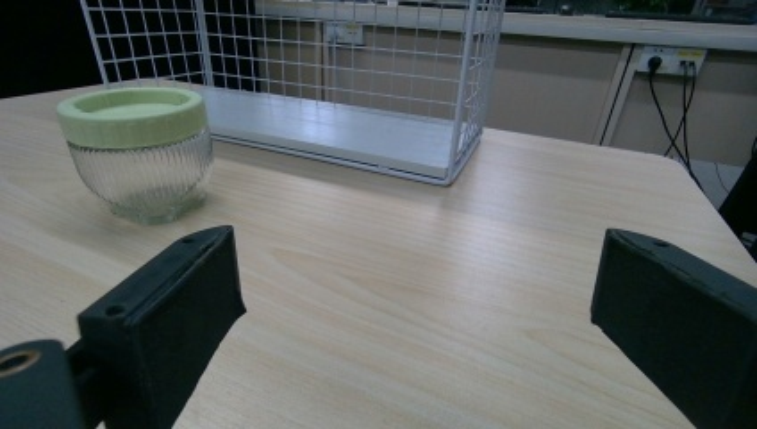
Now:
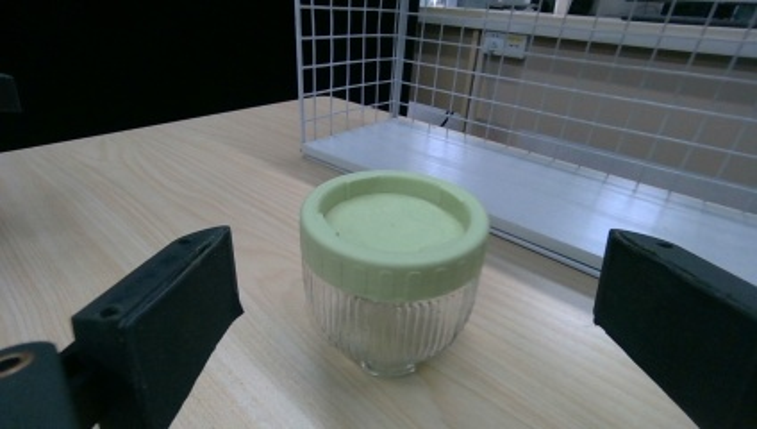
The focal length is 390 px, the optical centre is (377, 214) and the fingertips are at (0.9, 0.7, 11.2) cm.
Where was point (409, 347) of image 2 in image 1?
[167, 191]
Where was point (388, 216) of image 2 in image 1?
[138, 109]
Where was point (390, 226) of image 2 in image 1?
[140, 113]
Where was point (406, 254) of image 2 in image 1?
[144, 114]
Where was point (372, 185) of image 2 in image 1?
[128, 97]
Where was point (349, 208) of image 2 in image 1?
[110, 110]
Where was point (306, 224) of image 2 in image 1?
[59, 111]
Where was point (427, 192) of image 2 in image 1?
[169, 98]
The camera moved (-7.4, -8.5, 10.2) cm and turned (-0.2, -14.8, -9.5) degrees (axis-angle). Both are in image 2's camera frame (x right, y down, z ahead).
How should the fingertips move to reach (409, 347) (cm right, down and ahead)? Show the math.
In image 1: (167, 191)
Lens distortion: small
Without the rotation = (167, 191) rotated by (0.2, 14.8, 9.5) degrees = (289, 169)
Shift in y = 169 - 347 = -178 px
Pixels from centre = 169 - 214 = -45 px
Depth = (focal length · move down - pixels from centre · move ahead) / shift = (390 · (-8.5) - (-45) · 10.2) / (-178) = (-3315 - (-459)) / (-178) = -2856 / (-178) = 16.0 cm
Right of the camera = (x - centre x) · depth / focal length = (409 - 377) · 16.0 / 390 = 1.3 cm
Down from the camera = (y - centre y) · depth / focal length = (347 - 214) · 16.0 / 390 = 5.5 cm
From the fingertips = (right, down, depth) - fingertips = (1.3, 5.5, 16.0) - (0.9, 0.7, 11.2) = (0.4, 4.8, 4.8) cm
Between the fingers? no
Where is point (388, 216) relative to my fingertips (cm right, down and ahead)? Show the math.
In image 1: (138, 109)
Lens distortion: small
Without the rotation = (138, 109) rotated by (0.2, 14.8, 9.5) degrees = (277, 92)
Shift in y = 92 - 216 = -124 px
Pixels from centre = 92 - 214 = -122 px
Depth = (focal length · move down - pixels from centre · move ahead) / shift = (390 · (-8.5) - (-122) · 10.2) / (-124) = (-3315 - (-1244.4)) / (-124) = -2070.6 / (-124) = 16.7 cm
Right of the camera = (x - centre x) · depth / focal length = (388 - 377) · 16.7 / 390 = 0.5 cm
Down from the camera = (y - centre y) · depth / focal length = (216 - 214) · 16.7 / 390 = 0.1 cm
From the fingertips = (right, down, depth) - fingertips = (0.5, 0.1, 16.7) - (0.9, 0.7, 11.2) = (-0.4, -0.6, 5.5) cm
Between the fingers? no
